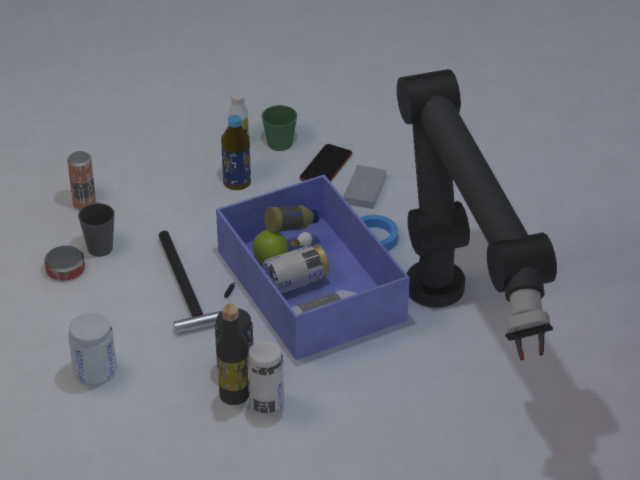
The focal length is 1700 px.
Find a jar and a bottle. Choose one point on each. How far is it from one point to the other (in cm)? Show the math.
Jar: at (92, 348), depth ≈ 333.6 cm
Bottle: at (236, 155), depth ≈ 381.1 cm
Gap across the image ≈ 47.8 cm
Depth gap = 381.1 - 333.6 = 47.5 cm
Distance = √(gap across the image² + depth gap²) = √(47.8² + 47.5²) = 67.4 cm
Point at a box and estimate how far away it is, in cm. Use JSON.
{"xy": [365, 186], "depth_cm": 385.3}
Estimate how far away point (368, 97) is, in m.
4.15
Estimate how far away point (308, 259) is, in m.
3.58
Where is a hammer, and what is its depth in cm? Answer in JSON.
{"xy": [186, 291], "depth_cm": 358.0}
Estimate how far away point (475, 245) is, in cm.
372.8
